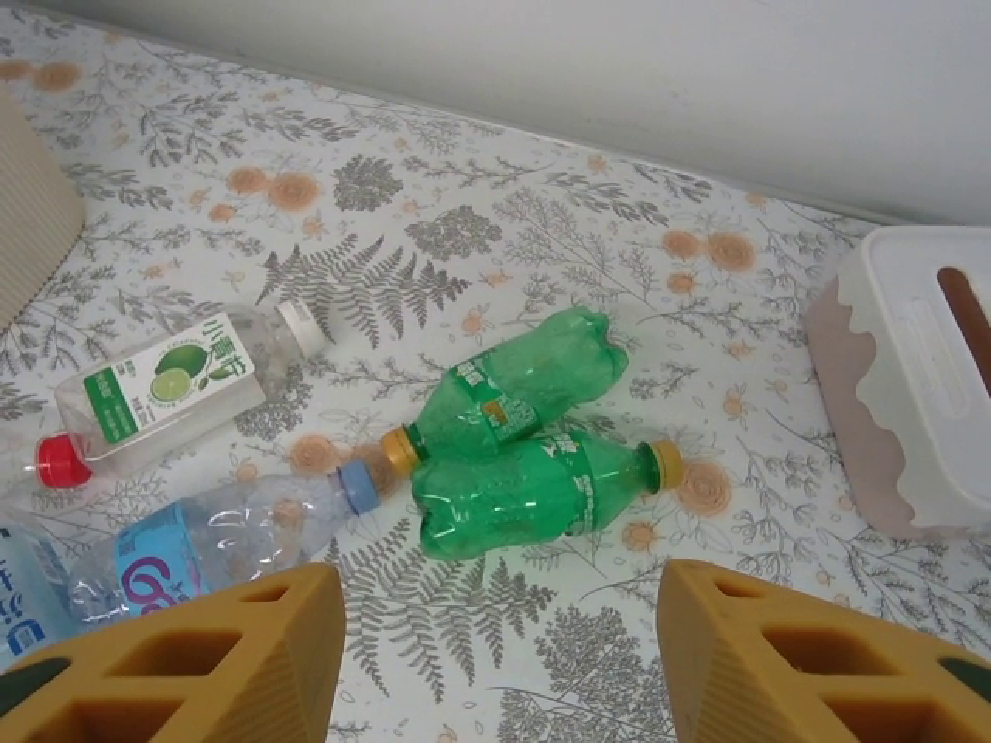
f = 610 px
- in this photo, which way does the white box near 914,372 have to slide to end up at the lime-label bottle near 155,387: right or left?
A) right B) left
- B
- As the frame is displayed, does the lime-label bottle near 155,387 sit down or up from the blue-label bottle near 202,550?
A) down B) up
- B
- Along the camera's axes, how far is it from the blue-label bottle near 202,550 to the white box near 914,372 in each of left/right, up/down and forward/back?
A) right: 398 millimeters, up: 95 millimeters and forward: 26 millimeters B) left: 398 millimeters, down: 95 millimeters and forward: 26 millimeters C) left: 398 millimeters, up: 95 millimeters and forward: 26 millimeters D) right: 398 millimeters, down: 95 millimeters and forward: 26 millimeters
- A
